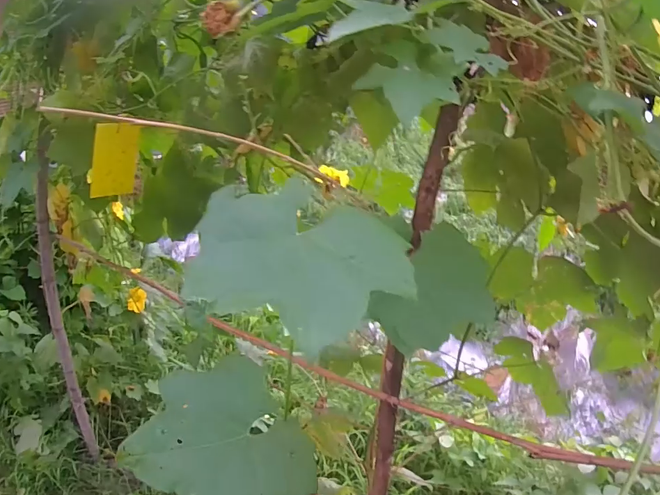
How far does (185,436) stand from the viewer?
0.347m

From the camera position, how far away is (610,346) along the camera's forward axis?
629 mm

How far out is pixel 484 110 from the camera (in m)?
0.674

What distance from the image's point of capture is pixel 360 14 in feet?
1.101

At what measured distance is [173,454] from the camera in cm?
33.0

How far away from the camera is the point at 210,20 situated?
1.057 ft

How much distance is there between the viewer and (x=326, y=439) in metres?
0.931

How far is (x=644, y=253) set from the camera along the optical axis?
1.817ft
